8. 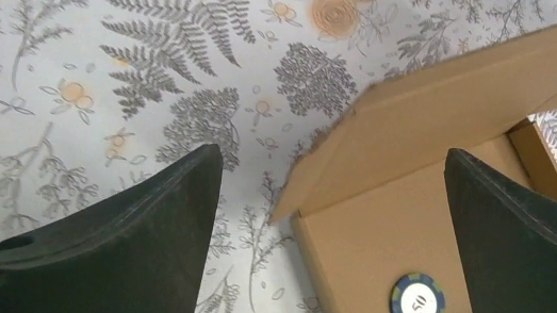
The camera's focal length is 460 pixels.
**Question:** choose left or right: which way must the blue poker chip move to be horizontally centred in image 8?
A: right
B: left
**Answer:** B: left

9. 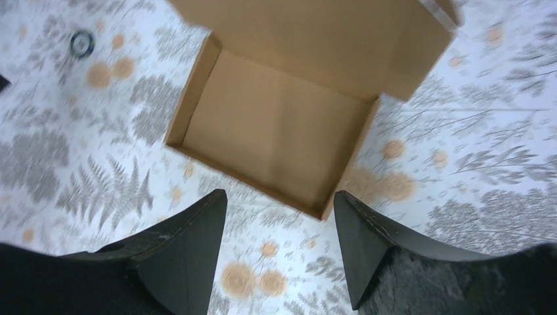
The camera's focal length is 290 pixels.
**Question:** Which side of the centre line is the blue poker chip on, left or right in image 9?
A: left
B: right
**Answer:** A: left

